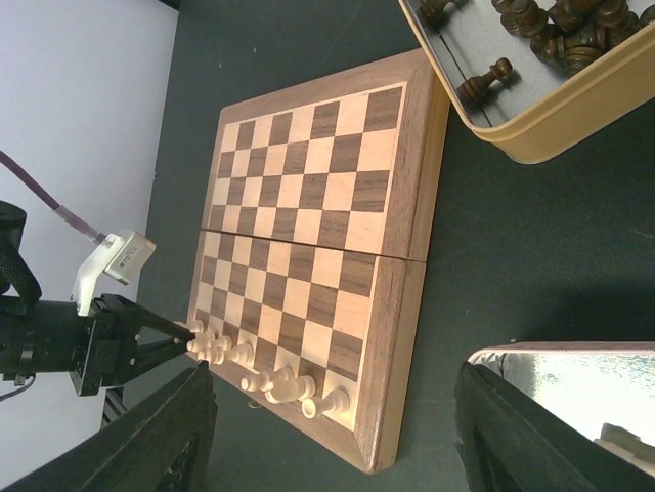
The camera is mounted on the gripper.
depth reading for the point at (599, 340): 197mm
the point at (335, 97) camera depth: 326mm
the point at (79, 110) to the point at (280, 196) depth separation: 294mm
